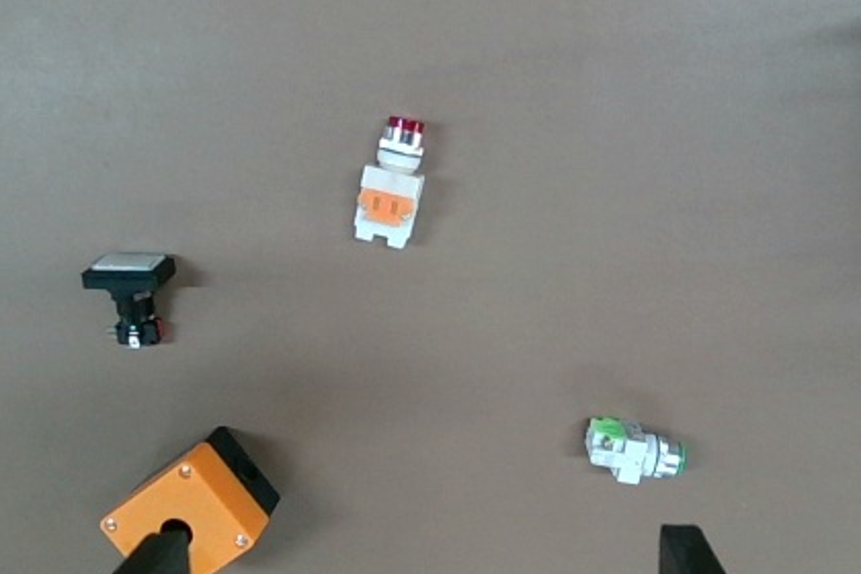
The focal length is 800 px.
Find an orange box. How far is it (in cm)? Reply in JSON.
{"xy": [212, 495], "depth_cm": 50.8}
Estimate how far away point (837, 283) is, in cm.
53.3
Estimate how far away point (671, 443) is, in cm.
54.3
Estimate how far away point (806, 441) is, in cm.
55.3
